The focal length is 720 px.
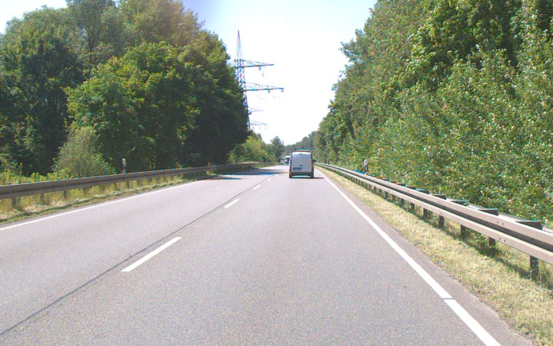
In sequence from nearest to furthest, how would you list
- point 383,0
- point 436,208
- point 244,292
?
point 244,292, point 436,208, point 383,0

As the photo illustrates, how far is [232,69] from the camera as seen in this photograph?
7416cm

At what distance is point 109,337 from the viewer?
6219 mm

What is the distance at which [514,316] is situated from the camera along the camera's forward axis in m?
6.75

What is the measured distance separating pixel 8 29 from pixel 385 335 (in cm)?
6496

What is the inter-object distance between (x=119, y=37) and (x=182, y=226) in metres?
52.7

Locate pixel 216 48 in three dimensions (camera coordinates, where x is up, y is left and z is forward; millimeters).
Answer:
(11065, 5552, 67373)

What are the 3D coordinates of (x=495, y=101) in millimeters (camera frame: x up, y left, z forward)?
(1480, -4797, 15514)

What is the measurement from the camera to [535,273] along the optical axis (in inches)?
336

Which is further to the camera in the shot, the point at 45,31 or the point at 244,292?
the point at 45,31

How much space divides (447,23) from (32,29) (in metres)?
45.7

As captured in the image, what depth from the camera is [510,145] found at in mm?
14190

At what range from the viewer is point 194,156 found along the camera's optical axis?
62133 millimetres

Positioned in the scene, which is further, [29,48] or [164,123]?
[29,48]

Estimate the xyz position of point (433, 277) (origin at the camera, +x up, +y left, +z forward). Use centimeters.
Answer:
(-125, -197, 898)

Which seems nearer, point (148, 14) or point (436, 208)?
point (436, 208)

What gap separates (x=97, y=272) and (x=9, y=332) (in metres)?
3.14

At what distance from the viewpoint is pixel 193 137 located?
6773 centimetres

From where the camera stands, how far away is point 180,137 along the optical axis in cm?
5969

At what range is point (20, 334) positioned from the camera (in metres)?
6.32

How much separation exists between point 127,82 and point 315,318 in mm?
40366

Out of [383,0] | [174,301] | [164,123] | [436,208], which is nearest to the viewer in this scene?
[174,301]

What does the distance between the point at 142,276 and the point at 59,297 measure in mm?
1446
